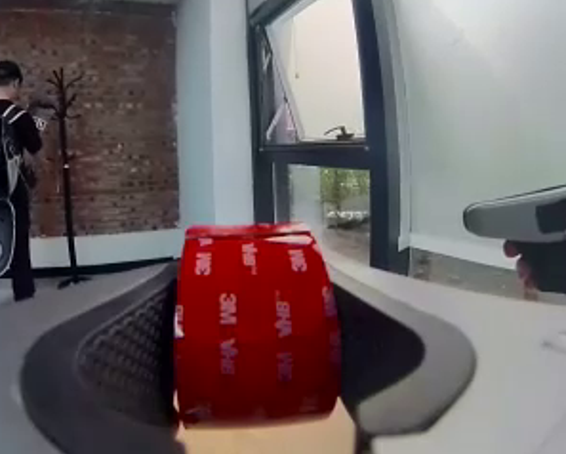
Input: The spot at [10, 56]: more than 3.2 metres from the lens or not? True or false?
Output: false
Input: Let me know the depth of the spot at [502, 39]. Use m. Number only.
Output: 0.57
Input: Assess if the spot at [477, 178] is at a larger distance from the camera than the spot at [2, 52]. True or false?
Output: false
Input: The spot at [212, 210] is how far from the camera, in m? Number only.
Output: 1.68
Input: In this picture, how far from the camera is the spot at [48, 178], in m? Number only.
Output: 1.97
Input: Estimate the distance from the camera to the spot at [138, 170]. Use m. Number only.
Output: 2.36
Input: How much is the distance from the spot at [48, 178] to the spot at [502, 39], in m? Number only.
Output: 2.94
